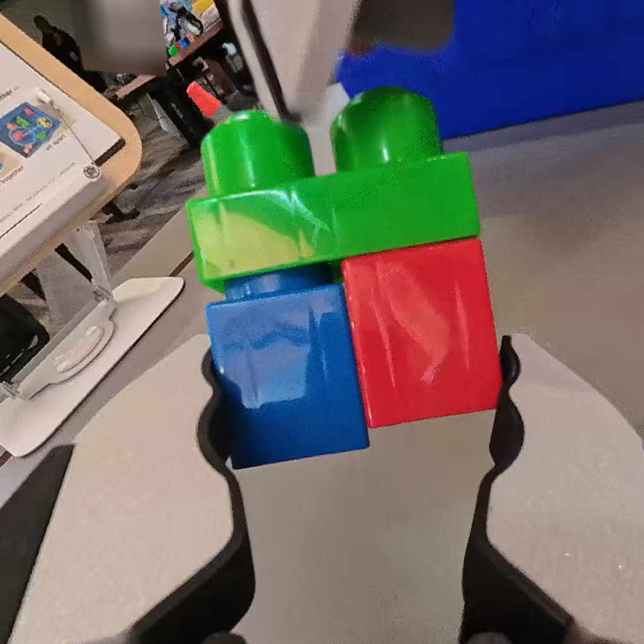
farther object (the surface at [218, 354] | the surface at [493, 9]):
The surface at [493, 9].
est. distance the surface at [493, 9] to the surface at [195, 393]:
349 millimeters.
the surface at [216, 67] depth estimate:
3494 millimeters.
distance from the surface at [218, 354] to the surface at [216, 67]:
3784 millimeters.
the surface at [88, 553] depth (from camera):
70 millimeters.
